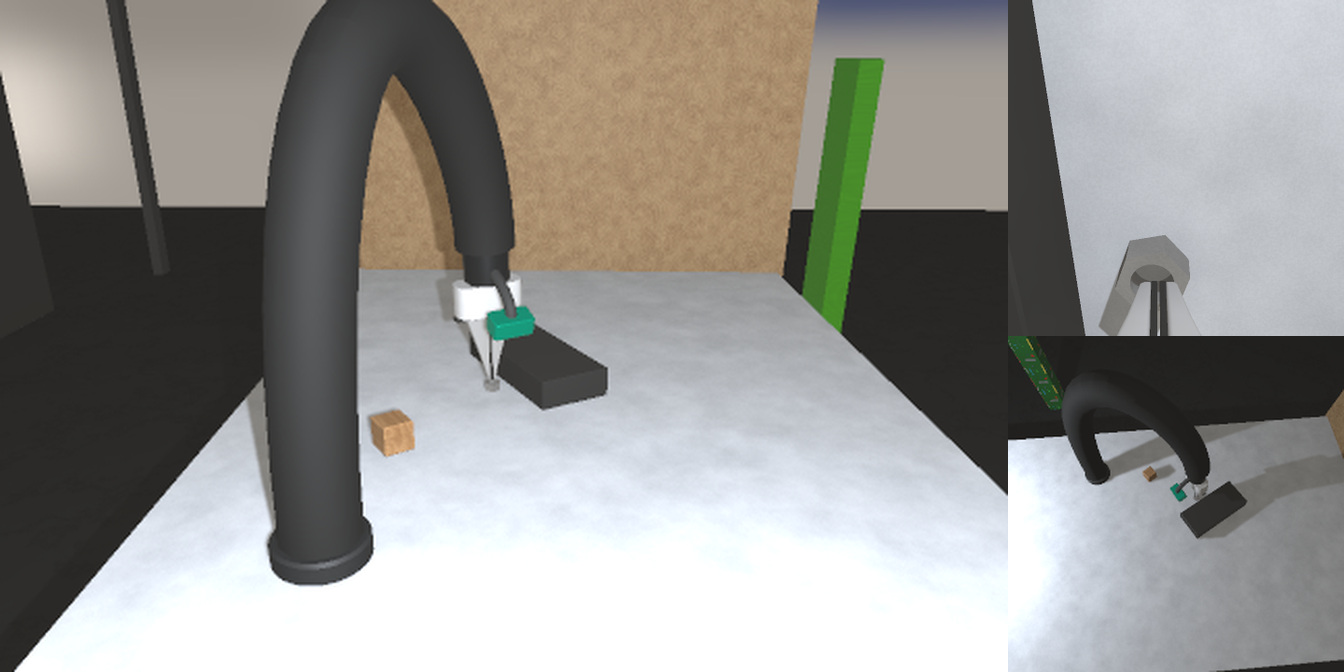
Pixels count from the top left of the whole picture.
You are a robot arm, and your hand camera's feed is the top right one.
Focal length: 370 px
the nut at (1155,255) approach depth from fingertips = 0.2 inches.
